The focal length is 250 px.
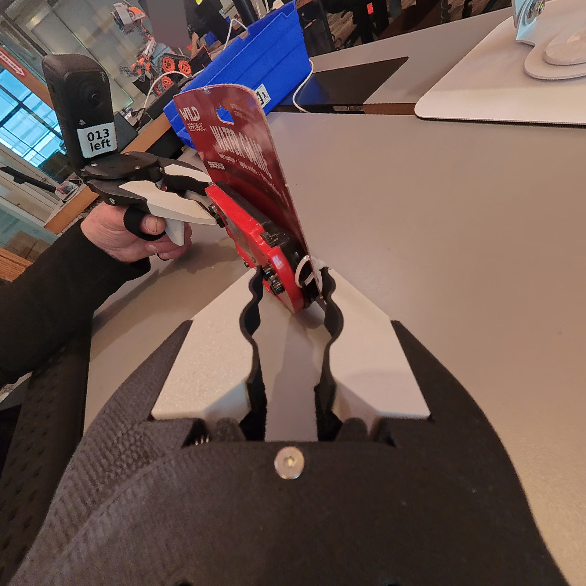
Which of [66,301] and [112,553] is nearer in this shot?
[112,553]

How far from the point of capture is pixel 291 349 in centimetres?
19.4

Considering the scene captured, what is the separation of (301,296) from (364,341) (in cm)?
7.2

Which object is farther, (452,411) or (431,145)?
(431,145)

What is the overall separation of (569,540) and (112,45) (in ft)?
23.619

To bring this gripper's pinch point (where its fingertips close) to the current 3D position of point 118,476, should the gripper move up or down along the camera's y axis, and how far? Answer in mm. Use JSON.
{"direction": "down", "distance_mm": 53}

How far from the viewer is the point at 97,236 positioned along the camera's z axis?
0.951 feet

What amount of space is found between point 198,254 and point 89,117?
173mm

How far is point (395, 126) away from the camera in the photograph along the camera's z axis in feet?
0.903

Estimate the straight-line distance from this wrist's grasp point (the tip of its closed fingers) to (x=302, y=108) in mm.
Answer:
444

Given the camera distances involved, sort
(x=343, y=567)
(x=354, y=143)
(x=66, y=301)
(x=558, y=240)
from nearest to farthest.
(x=343, y=567) → (x=558, y=240) → (x=354, y=143) → (x=66, y=301)

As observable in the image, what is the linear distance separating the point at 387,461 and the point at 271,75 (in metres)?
0.625

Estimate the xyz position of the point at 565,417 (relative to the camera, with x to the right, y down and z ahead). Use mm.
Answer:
(119, 54, 108)

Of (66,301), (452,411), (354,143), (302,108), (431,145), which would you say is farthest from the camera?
(302,108)

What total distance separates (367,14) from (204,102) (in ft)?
9.243

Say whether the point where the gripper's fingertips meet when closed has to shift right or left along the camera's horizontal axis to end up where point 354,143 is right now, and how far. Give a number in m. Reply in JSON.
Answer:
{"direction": "right", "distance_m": 0.074}

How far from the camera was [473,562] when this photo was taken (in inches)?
1.50

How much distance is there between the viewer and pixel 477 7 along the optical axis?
1.812 metres

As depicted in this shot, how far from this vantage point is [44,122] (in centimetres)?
429.9

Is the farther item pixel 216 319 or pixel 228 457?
pixel 216 319

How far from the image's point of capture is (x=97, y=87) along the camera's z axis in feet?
0.740

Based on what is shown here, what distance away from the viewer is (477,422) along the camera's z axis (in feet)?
0.200

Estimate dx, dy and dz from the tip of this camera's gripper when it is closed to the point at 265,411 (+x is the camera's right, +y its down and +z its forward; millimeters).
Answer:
(-20, 101, 26)

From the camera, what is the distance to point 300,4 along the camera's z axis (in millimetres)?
1810

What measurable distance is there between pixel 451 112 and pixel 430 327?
8.80 inches

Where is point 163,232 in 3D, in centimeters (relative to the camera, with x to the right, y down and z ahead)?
(-14.5, -6.7, 27.5)

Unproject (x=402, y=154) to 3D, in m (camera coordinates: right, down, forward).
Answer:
(0.110, -0.139, 0.247)
